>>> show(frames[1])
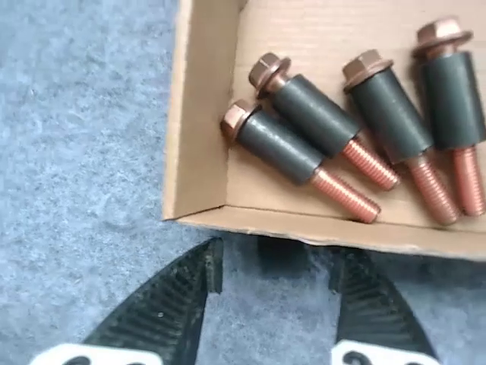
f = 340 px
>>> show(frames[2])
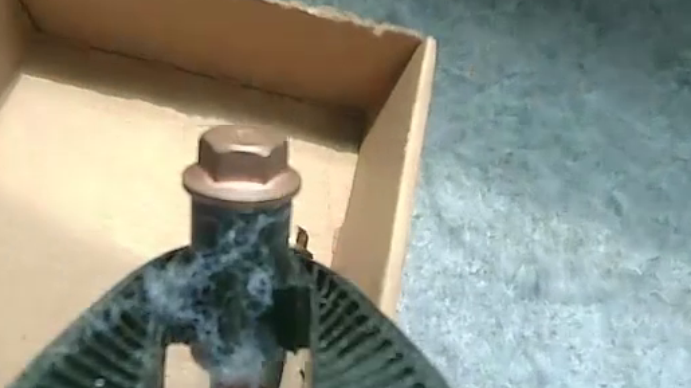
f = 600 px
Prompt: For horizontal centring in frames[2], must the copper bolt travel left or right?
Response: right

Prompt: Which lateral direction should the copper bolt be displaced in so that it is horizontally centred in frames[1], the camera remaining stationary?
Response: left

